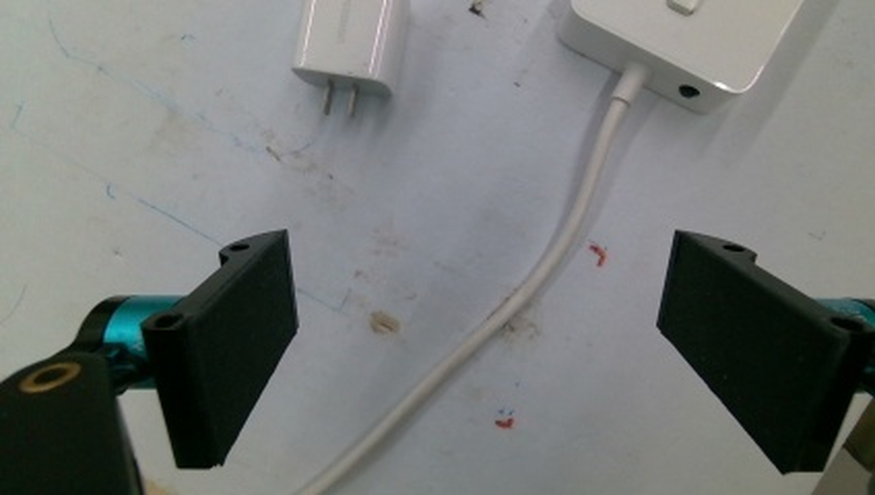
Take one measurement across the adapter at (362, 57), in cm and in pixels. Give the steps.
Physical span ~ 4.9 cm
Edge pixels: (296, 57), (401, 57)
Span in the image = 401 - 296 = 105 px
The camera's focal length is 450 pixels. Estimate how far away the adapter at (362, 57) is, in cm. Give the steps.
Distance from the camera = focal length * physical span / span in the image = 450 * 4.9 / 105 = 21.0 cm
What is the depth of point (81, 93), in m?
0.24
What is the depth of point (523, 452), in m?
0.23
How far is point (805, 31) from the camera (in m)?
0.21
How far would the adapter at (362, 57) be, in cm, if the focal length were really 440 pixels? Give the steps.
Distance from the camera = focal length * physical span / span in the image = 440 * 4.9 / 105 = 20.5 cm
